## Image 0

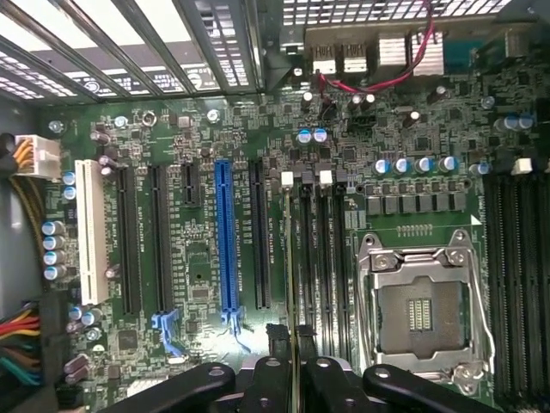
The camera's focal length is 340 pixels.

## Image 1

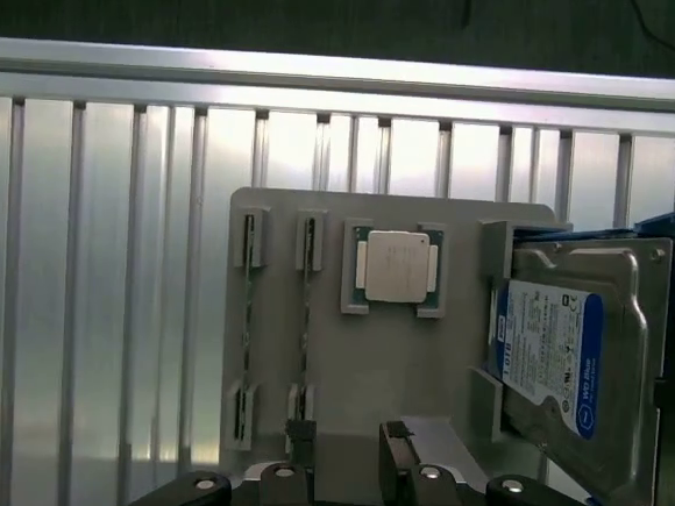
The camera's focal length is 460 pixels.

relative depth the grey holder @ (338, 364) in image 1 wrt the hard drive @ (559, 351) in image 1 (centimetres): 8.6
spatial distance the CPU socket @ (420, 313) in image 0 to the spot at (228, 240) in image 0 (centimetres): 12.6
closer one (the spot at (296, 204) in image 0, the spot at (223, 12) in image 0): spot at (223, 12) in image 0
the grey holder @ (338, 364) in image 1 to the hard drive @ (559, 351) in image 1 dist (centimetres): 13.3
